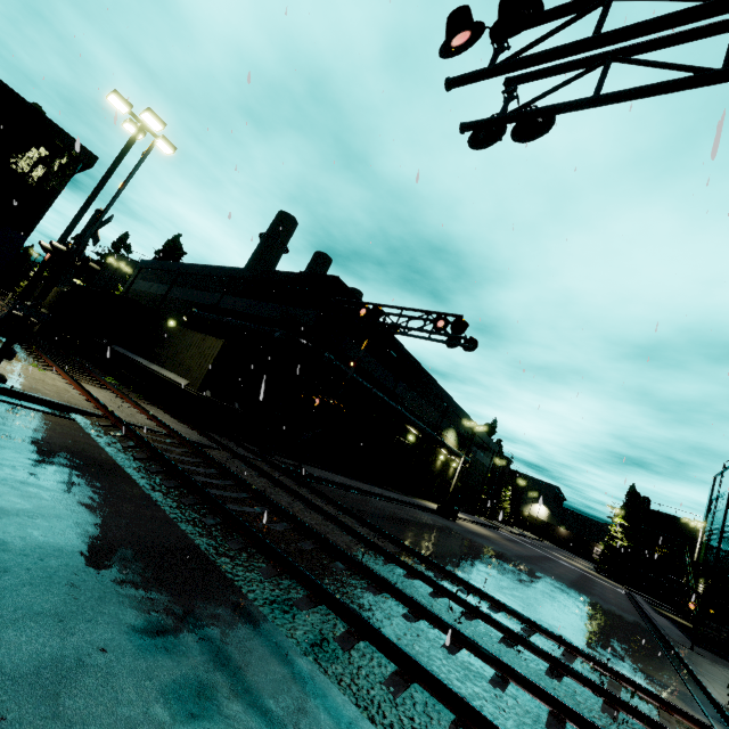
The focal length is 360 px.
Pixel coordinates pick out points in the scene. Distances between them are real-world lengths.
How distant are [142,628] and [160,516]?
10.0ft

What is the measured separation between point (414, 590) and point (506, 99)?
10.00 meters

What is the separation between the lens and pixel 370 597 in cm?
661

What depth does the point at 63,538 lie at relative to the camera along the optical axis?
4543mm

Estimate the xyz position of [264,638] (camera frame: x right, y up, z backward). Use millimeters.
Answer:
(-1198, -3294, -4383)

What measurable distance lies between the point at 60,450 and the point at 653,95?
11554 mm

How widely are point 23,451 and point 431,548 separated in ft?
44.5

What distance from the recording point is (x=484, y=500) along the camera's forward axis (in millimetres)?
62656

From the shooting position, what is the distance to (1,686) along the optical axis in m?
2.56

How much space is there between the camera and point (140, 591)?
13.8ft

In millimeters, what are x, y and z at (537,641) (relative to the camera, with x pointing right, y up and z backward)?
(4035, -6486, -8523)

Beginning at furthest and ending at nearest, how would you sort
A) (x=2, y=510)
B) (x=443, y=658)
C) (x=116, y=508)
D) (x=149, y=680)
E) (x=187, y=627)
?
(x=116, y=508), (x=443, y=658), (x=2, y=510), (x=187, y=627), (x=149, y=680)

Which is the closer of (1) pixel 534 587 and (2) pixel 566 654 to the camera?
(2) pixel 566 654

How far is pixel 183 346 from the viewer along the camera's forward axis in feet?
61.8

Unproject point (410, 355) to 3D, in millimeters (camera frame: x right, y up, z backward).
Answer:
(3860, 715, -30500)

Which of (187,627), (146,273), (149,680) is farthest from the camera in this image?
(146,273)

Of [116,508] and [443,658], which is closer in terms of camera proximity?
[443,658]

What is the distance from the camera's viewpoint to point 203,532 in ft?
20.7

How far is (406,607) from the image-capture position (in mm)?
6875

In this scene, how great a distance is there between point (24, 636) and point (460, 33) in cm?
876

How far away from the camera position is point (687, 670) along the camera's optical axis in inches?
522

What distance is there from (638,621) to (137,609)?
94.6ft
